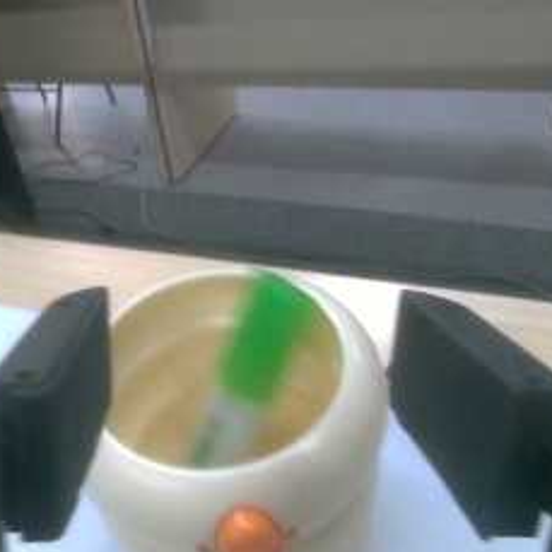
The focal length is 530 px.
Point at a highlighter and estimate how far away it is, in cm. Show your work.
Pixel: (278, 312)
Edges: (219, 364), (281, 389)
Size in pixels = sqrt((281 - 219)**2 + (389 - 364)**2) = 67 px
Real size ~ 2.3 cm
Distance = focal length * real size / size in pixels = 530 * 2.3 / 67 = 18.2 cm
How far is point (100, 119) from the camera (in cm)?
218.5
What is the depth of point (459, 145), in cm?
168.5
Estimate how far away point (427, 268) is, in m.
1.42
